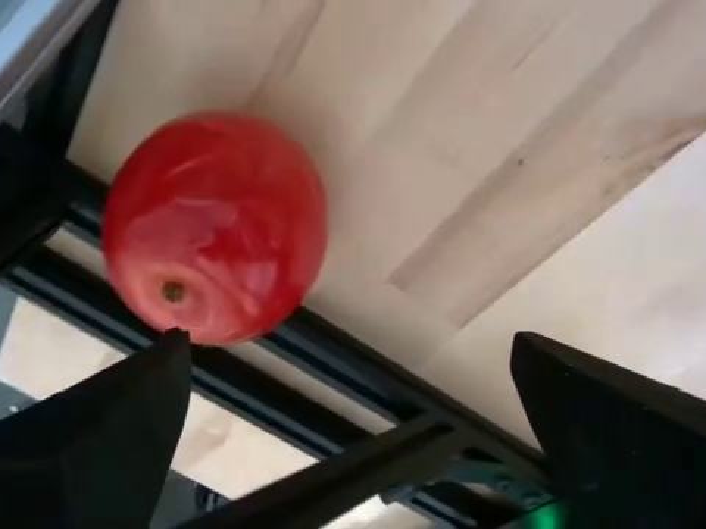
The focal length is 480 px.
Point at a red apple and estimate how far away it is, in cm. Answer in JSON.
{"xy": [215, 228], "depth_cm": 15.0}
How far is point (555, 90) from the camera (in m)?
0.17
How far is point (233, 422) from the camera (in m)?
0.30
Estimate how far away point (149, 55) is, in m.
0.19
